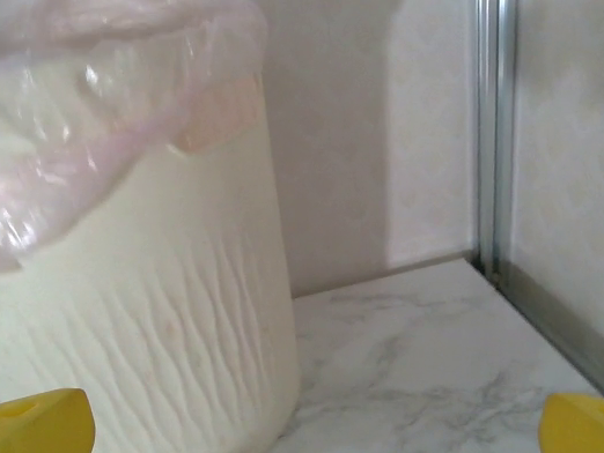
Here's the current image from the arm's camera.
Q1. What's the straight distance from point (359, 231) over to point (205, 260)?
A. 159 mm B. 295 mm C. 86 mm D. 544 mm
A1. B

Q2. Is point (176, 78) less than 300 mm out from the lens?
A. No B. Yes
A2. B

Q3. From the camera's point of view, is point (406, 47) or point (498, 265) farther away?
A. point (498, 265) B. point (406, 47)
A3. A

